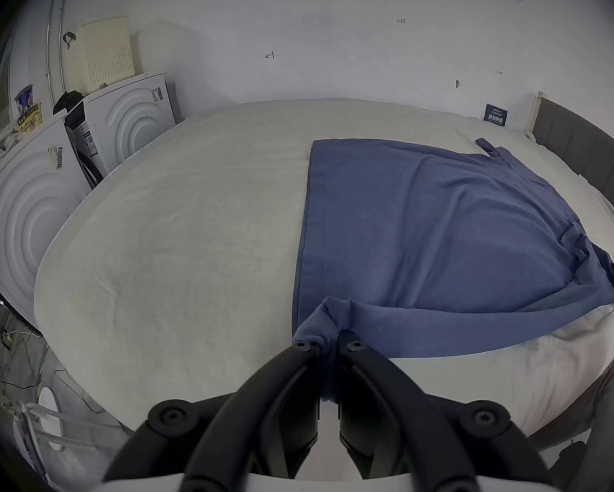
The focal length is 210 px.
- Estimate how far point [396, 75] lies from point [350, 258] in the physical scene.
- 1.078 m.
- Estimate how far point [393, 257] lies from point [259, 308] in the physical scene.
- 0.139 m.
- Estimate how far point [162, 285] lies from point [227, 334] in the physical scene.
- 0.106 m.
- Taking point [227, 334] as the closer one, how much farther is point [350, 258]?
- 0.042 m.
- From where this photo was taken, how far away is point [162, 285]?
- 0.204 m.
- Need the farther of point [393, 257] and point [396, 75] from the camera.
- Point [396, 75].
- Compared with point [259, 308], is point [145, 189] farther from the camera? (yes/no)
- Yes.
